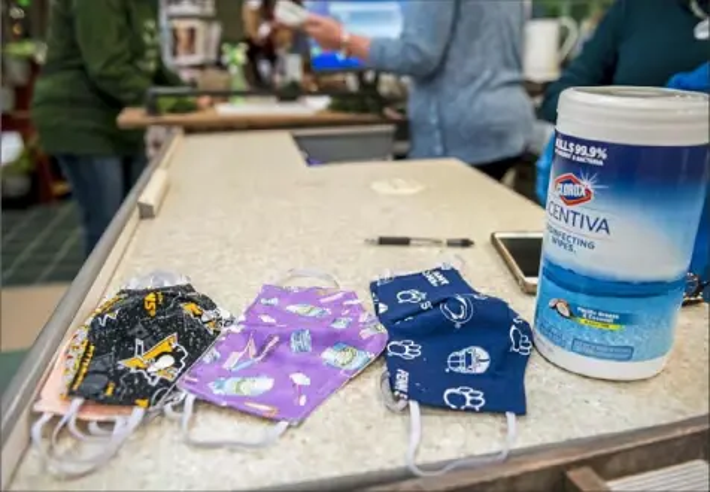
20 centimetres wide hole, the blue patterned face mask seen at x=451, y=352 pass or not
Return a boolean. true
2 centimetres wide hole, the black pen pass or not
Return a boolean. true
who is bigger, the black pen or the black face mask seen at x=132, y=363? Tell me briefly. The black face mask is larger.
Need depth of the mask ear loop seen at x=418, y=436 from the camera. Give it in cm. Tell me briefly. Looks like 80.4 centimetres.
